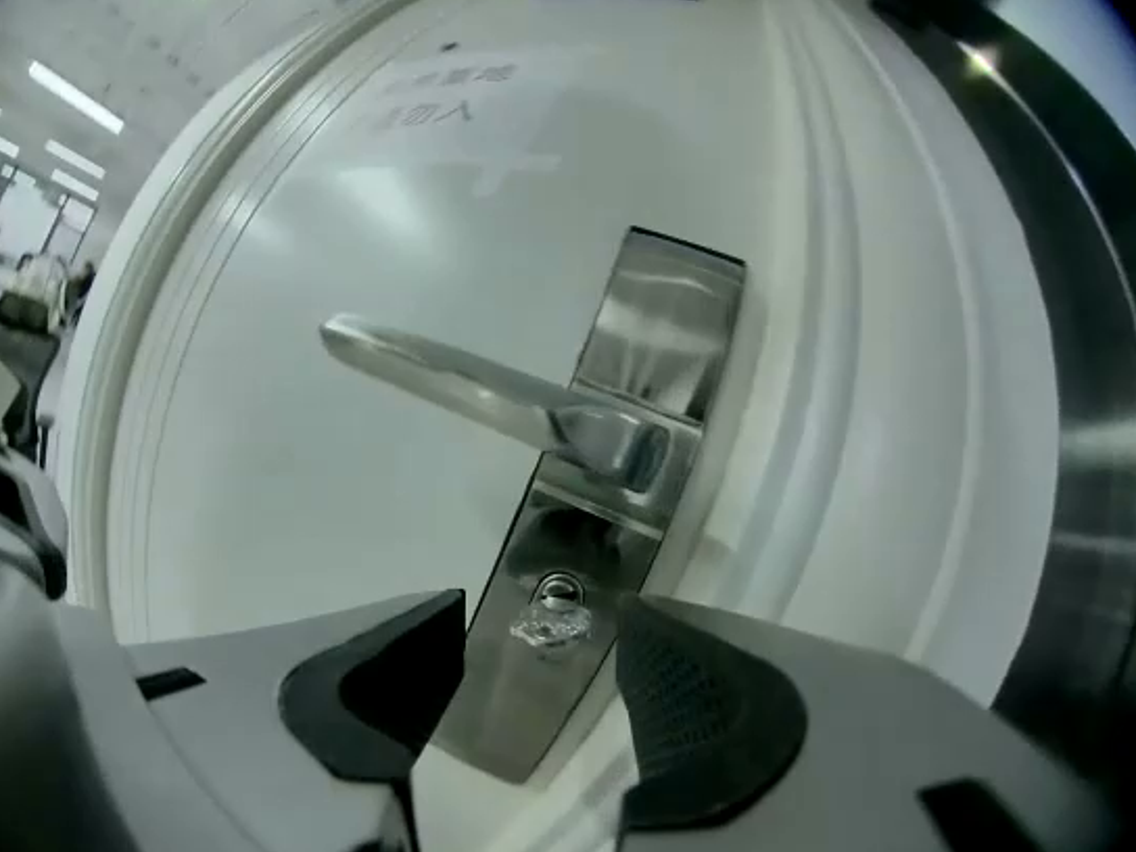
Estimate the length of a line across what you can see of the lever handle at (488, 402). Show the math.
Actual span ≈ 2.0 cm
Opposite edges: (480, 422), (504, 366)
Span in pixels = √((504 - 480)² + (422 - 366)²) = 61 px
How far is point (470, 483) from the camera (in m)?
0.166
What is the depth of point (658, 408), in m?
0.144
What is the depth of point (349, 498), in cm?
17.9
